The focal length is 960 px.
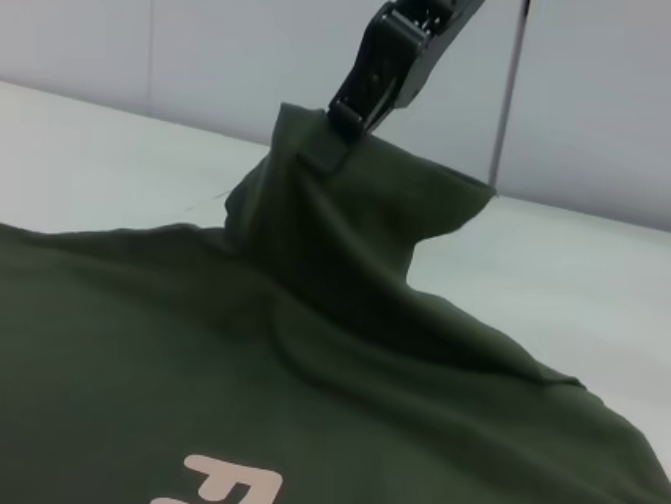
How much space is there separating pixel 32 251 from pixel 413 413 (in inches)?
11.07

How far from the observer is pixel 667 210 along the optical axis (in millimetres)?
807

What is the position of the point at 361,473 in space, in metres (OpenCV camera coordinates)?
(0.011, 0.098, 0.425)

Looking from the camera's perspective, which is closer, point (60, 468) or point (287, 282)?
point (60, 468)

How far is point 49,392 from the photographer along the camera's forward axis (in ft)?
1.49

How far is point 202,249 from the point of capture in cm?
60.6

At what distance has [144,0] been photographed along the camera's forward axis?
93.0 centimetres

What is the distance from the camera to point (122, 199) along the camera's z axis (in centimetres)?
73.1

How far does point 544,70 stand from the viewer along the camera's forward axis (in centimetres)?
80.5

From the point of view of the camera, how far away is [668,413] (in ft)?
1.69

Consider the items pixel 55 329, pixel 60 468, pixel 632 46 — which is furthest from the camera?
pixel 632 46

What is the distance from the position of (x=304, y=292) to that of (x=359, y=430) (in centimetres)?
12.1

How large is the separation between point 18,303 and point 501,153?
45.6 cm

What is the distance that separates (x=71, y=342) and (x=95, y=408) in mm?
69

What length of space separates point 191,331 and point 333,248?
0.09 m

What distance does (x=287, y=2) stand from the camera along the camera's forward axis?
0.87 meters

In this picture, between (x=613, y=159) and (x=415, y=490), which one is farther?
(x=613, y=159)

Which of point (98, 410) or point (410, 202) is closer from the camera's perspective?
point (98, 410)

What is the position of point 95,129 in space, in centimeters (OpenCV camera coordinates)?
(-22.9, -11.7, 90.2)

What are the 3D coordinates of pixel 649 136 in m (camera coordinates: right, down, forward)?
(0.249, -0.092, 0.793)

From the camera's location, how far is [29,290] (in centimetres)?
55.8

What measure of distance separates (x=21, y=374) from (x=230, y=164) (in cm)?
40.9

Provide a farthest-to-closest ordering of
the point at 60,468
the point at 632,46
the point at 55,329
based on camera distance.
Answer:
1. the point at 632,46
2. the point at 55,329
3. the point at 60,468
